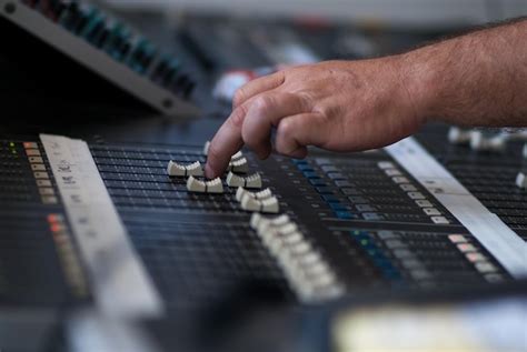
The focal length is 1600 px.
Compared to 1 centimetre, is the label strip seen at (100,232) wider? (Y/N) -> Y.
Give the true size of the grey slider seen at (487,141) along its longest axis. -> 2.8 centimetres.
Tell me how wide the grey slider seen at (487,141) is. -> 1.1 centimetres.
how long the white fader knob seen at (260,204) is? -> 2.4 centimetres.
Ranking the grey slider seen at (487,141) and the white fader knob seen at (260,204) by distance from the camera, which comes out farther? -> The grey slider.
